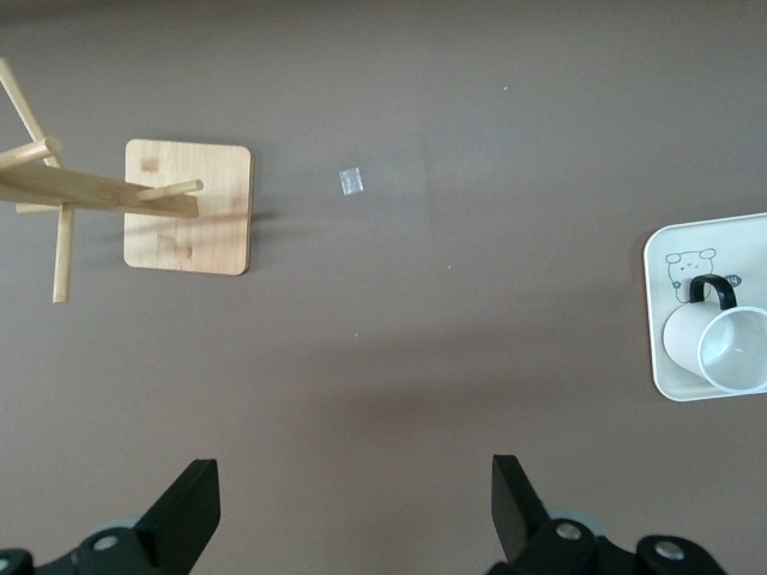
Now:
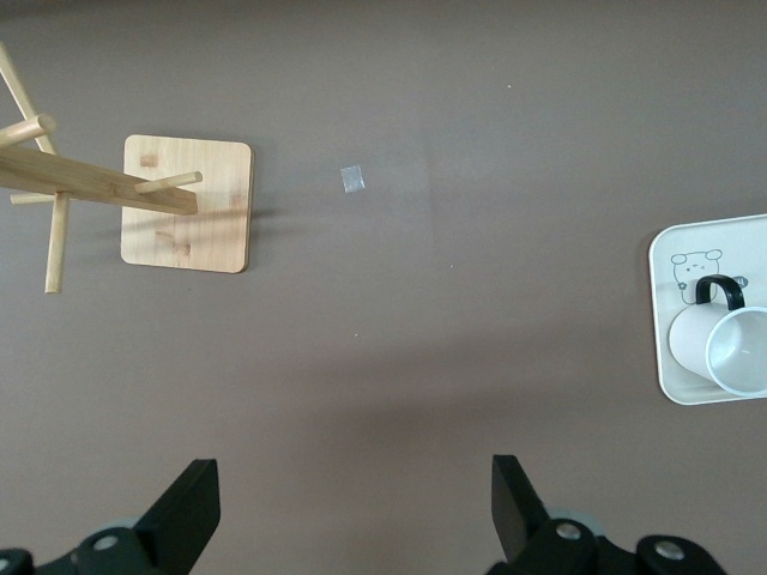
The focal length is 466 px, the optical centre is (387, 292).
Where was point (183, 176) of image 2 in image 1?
[185, 184]
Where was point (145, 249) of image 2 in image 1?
[148, 253]
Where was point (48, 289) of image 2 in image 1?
[56, 299]
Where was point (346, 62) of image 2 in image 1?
[344, 66]
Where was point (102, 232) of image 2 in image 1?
[105, 236]
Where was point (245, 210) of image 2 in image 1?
[245, 213]
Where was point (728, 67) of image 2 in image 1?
[722, 67]
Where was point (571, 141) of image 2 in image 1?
[566, 143]
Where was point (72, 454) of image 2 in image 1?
[80, 453]
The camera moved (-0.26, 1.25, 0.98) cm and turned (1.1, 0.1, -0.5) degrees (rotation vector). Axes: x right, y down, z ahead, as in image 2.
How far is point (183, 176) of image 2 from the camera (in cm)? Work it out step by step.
Match in image 1: (185, 184)
Lens distortion: small
Corrected for the turn = (185, 184) rotated by (-1.1, -0.1, 0.5) degrees = (186, 192)
Shift in y = 192 - 176 = 16 px
Pixels from centre = 192 - 292 = -100 px
Depth = (focal length * move down - pixels from centre * move ahead) / shift = (466 * 1.25 - (-100) * 0.98) / 16 = (582.5 - (-98)) / 16 = 680.5 / 16 = 42.5 cm
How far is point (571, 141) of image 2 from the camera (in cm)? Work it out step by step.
Match in image 1: (566, 143)
Lens distortion: small
Corrected for the turn = (566, 143) rotated by (-1.1, -0.1, 0.5) degrees = (565, 154)
Shift in y = 154 - 141 = 13 px
Pixels from centre = 154 - 292 = -138 px
Depth = (focal length * move down - pixels from centre * move ahead) / shift = (466 * 1.25 - (-138) * 0.98) / 13 = (582.5 - (-135.24)) / 13 = 717.74 / 13 = 55.2 cm
